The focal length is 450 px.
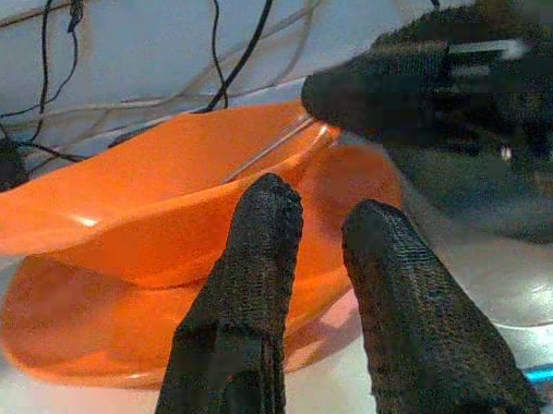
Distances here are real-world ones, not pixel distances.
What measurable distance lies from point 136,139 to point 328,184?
151 millimetres

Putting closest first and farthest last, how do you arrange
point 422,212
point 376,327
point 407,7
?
1. point 376,327
2. point 422,212
3. point 407,7

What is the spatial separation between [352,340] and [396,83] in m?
0.10

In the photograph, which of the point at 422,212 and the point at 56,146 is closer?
the point at 422,212

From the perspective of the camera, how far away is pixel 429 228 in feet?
0.73

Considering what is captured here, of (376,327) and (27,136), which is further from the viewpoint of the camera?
(27,136)

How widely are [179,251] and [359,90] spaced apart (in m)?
0.11

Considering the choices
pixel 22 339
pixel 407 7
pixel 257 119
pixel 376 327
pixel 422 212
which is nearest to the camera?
pixel 376 327

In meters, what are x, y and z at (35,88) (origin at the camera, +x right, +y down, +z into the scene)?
(-0.317, -0.156, 0.577)

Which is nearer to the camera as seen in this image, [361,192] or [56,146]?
[361,192]

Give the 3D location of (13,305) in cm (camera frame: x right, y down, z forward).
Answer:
(-13.4, 5.0, 22.5)

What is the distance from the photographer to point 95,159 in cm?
31.0

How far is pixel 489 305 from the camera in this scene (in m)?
0.16

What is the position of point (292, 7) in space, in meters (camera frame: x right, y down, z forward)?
(0.019, -0.237, 0.516)

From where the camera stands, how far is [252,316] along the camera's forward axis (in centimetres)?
6.5

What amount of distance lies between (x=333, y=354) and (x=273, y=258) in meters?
0.10

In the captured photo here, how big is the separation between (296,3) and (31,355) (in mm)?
462

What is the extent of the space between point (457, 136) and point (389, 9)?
0.45 m

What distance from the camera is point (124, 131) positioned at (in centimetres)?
58.8

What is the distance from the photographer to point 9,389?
0.20 m

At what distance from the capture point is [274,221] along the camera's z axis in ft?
0.29

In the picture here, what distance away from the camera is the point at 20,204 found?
0.25 metres

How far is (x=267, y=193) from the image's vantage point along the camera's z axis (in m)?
0.10
